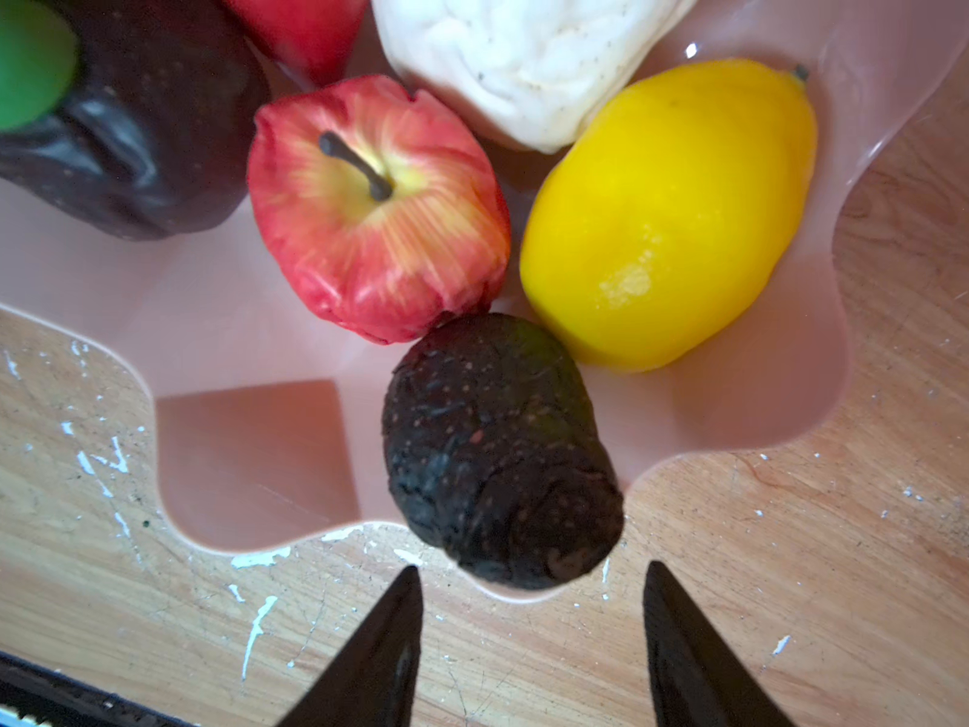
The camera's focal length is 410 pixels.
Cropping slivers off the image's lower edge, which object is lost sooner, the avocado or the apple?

the avocado

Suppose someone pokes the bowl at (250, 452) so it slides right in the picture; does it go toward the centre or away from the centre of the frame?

toward the centre

